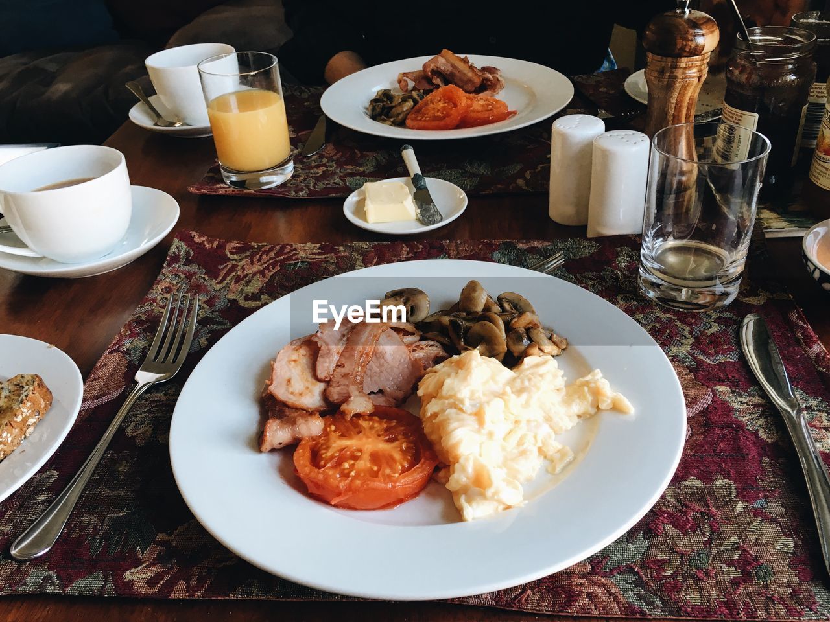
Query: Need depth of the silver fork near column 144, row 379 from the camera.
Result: 63.4 cm
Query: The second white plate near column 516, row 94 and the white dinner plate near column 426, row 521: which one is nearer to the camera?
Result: the white dinner plate
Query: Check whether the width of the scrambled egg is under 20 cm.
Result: yes
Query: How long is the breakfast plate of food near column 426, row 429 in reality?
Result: 28.0 cm
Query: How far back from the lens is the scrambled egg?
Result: 55.4 cm
